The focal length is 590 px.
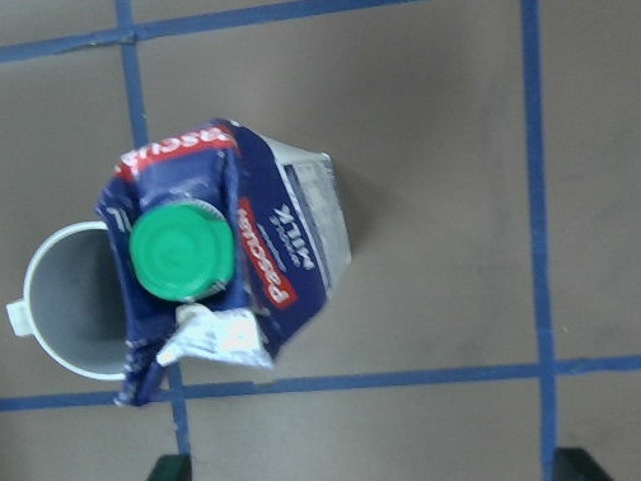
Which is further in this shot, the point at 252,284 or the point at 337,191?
the point at 337,191

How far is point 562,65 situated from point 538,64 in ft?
0.045

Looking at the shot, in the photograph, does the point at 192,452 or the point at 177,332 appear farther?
the point at 192,452

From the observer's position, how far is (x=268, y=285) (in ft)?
0.604

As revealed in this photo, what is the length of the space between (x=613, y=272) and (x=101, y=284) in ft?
1.019

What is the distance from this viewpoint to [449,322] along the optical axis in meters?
0.373

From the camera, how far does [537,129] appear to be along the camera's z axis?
349mm

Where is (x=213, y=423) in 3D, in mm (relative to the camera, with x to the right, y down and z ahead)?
(-74, 125, 404)

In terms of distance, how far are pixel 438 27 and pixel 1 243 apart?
318 millimetres

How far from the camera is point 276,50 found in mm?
362

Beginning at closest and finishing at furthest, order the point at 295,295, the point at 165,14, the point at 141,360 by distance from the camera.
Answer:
the point at 141,360
the point at 295,295
the point at 165,14

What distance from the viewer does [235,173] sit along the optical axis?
175 mm

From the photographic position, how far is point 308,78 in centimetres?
36.2

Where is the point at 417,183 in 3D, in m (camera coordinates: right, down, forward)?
(0.060, -0.035, 0.363)

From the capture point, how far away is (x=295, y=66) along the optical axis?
0.362 meters

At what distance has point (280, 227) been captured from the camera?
0.656 feet

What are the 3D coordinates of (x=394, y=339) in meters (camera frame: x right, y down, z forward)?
(0.048, 0.063, 0.379)

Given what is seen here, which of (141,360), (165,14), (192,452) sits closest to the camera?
(141,360)

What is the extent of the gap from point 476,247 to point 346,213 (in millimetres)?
83

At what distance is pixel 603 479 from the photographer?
12.5cm

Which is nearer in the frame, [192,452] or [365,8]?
[365,8]

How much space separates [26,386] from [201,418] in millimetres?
129

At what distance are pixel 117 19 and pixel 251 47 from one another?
0.087 meters
